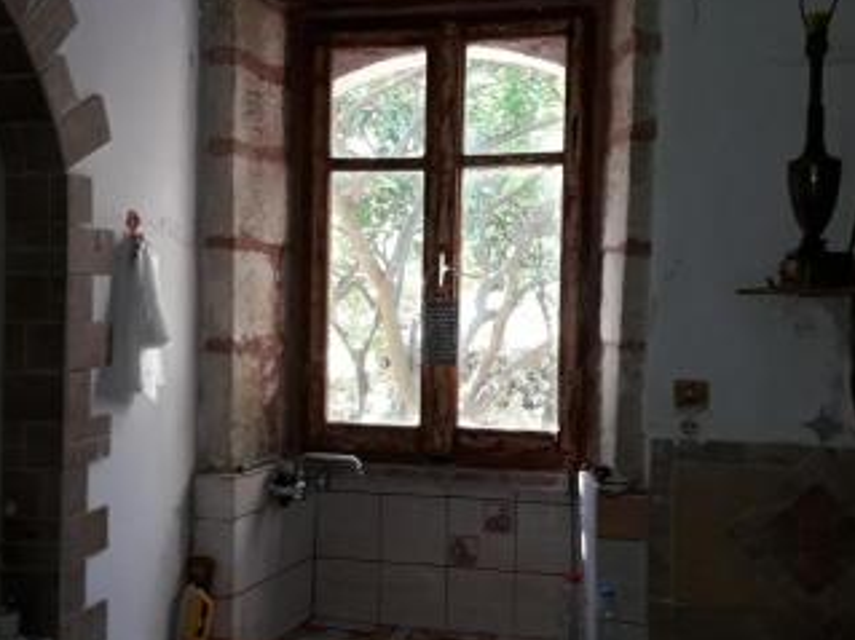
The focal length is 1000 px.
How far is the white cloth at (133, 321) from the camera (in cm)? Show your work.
Edge pixels: (140, 237), (122, 406)
Real span ≈ 38.0 cm
Apparent span = √((140 - 122)² + (406 - 237)²) = 170 px
Distance = focal length × real span / apparent span = 1000 × 38.0 / 170 = 223.5 cm
